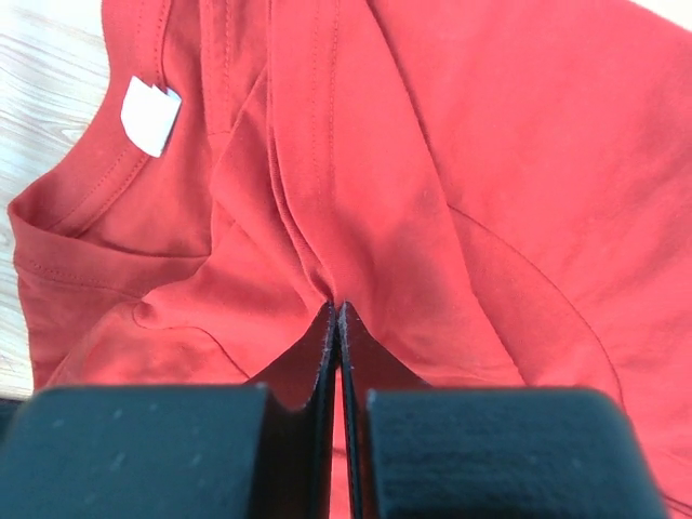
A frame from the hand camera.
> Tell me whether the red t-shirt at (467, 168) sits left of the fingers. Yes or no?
No
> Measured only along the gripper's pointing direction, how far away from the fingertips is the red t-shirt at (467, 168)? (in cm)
The red t-shirt at (467, 168): 4.6 centimeters.
